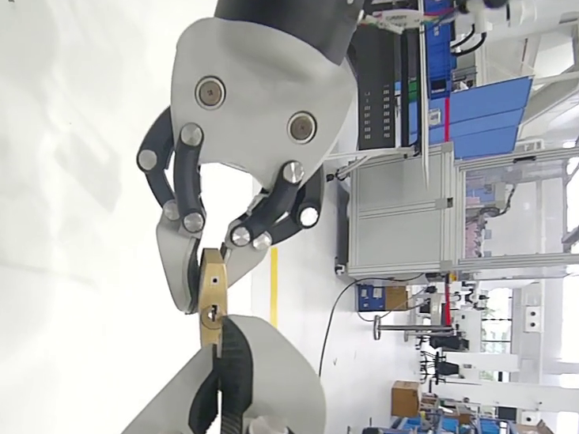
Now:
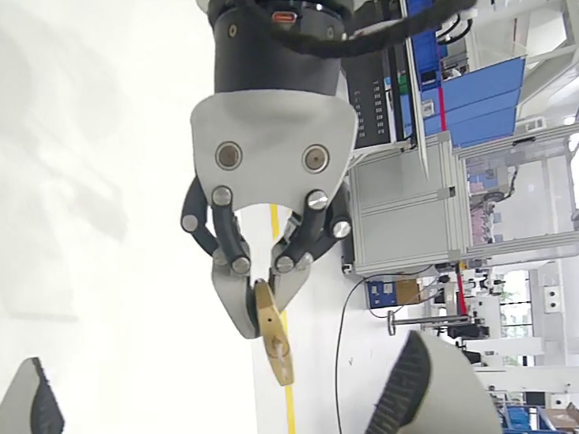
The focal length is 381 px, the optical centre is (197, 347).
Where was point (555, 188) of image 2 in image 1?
[547, 210]
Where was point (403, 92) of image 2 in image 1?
[411, 99]
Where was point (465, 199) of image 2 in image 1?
[461, 211]
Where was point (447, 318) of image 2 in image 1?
[430, 327]
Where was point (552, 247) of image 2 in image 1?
[539, 267]
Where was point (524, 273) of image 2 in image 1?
[508, 291]
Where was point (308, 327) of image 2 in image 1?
[297, 324]
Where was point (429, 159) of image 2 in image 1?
[430, 168]
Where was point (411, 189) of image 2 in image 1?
[409, 196]
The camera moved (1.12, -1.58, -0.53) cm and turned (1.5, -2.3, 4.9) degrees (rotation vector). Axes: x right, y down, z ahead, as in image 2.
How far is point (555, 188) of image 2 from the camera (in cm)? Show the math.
Same point in image 1: (547, 210)
Lens distortion: too large to triangulate
Depth ≈ 271.0 cm
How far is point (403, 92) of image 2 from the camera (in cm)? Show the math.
Same point in image 1: (411, 99)
Lens distortion: too large to triangulate
Depth ≈ 267.2 cm
